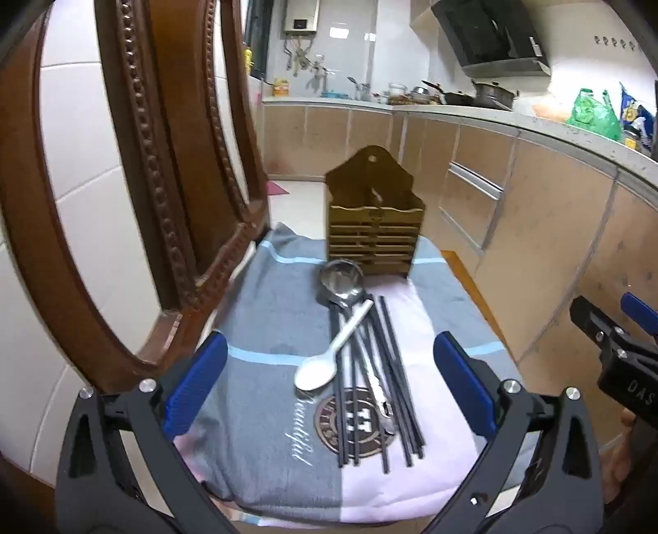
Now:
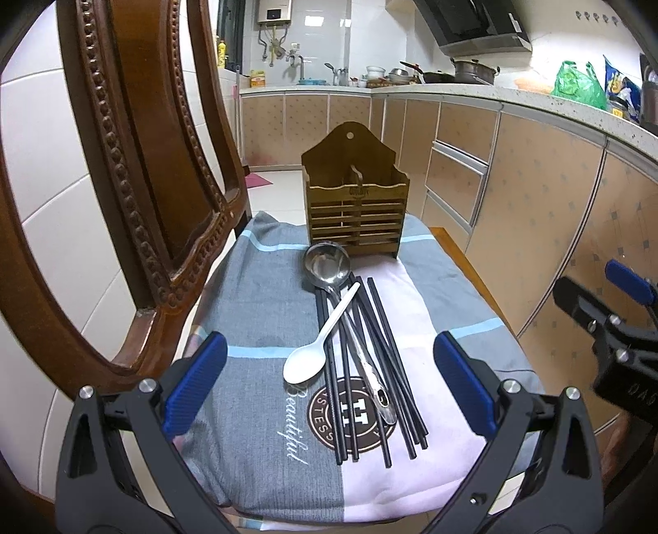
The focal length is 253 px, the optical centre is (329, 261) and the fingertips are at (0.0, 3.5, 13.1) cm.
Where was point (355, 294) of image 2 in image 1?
[366, 310]
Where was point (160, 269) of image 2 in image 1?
[187, 273]
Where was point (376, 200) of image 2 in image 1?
[393, 223]
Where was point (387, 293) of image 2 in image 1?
[396, 312]
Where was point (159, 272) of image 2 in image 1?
[186, 276]
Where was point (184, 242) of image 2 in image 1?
[209, 249]
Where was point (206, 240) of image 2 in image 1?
[229, 249]
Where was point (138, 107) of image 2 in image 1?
[171, 105]
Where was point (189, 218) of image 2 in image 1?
[215, 226]
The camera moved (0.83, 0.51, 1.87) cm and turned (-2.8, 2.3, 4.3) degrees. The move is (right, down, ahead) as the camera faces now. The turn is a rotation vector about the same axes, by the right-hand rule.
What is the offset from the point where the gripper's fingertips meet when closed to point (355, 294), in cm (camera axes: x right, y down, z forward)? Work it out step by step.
Match in image 1: (366, 310)
Lens distortion: small
With the camera's turn undone = (366, 310) rotated by (2.8, -2.3, -4.3) degrees = (358, 295)
Disparity in x = 358 − 355 = 3 px, too small to triangulate
Depth ≈ 33.2 cm
Right of the camera = (x − centre x) × depth / focal length = (355 − 329) × 33.2 / 253 = 3.4 cm
Down from the camera = (y − centre y) × depth / focal length = (294 − 261) × 33.2 / 253 = 4.3 cm
Offset = (right, down, depth) − fingertips = (3.4, 4.3, 33.2) − (0.0, 3.5, 13.1) = (3.4, 0.8, 20.1) cm
Would closing now pinch that exact spot? no
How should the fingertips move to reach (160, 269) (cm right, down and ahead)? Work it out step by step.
Match in image 1: (187, 273)
Lens distortion: too large to triangulate
Depth ≈ 18.7 cm
Right of the camera ≈ -14.8 cm
Down from the camera ≈ 0.7 cm
Offset = (right, down, depth) − fingertips = (-14.8, 0.7, 18.7) − (0.0, 3.5, 13.1) = (-14.8, -2.8, 5.6) cm
Would closing now pinch that exact spot? no
